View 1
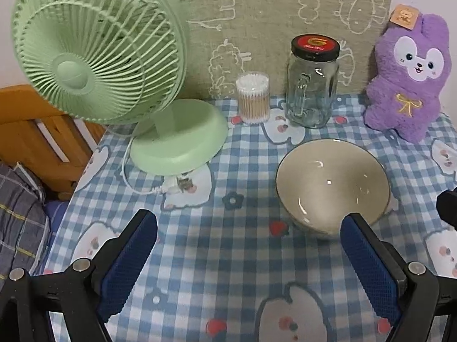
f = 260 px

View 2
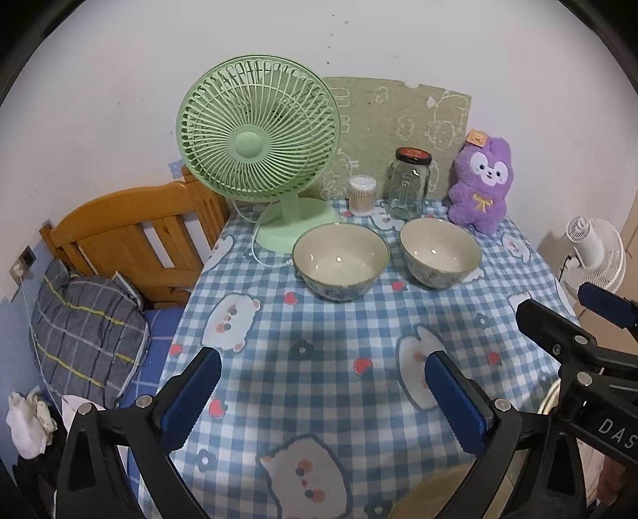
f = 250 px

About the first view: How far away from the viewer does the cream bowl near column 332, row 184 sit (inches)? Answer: 11.9
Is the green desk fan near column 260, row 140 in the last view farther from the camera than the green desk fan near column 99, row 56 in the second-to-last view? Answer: Yes
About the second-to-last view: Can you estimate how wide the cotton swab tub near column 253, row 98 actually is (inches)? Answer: 2.1
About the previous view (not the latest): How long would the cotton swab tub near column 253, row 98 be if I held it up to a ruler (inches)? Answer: 3.3
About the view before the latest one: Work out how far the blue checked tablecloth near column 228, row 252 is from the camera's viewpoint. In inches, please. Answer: 11.1
